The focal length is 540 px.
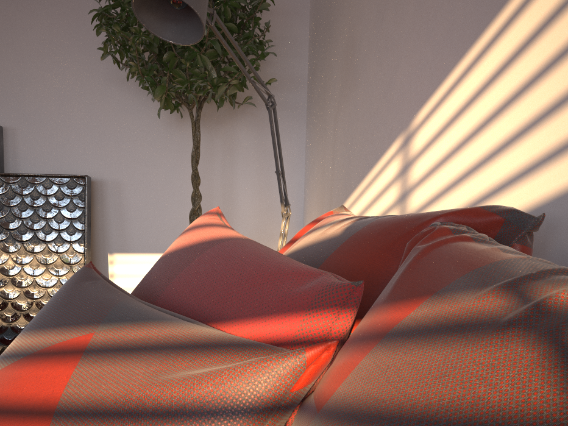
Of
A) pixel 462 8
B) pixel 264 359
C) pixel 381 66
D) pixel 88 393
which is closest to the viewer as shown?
pixel 264 359

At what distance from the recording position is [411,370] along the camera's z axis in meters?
0.41

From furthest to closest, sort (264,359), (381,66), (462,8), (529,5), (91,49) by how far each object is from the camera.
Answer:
(91,49) → (381,66) → (462,8) → (529,5) → (264,359)

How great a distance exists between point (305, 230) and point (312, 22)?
172 cm

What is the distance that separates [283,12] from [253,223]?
42.8 inches

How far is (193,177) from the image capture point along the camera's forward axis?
2.44 m

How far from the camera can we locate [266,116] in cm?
283

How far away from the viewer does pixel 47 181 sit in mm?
2554

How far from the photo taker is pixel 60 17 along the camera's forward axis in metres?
2.66

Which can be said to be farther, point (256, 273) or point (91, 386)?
point (256, 273)

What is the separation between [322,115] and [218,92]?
492 millimetres

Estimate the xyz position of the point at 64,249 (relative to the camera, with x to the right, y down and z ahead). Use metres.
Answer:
(-1.03, 0.17, 2.55)

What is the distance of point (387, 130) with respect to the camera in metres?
1.54

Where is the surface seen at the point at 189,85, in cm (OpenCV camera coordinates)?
(-38, -52, 222)

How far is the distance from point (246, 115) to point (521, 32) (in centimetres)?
203

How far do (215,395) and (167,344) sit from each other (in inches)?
5.1

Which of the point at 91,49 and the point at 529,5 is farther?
the point at 91,49

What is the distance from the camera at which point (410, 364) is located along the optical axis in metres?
0.42

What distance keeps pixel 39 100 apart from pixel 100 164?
41cm

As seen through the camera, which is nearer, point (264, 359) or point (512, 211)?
point (264, 359)

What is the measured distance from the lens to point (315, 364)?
0.52m

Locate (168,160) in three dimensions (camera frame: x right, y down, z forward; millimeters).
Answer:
(-589, -266, 2781)

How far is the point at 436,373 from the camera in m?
0.38
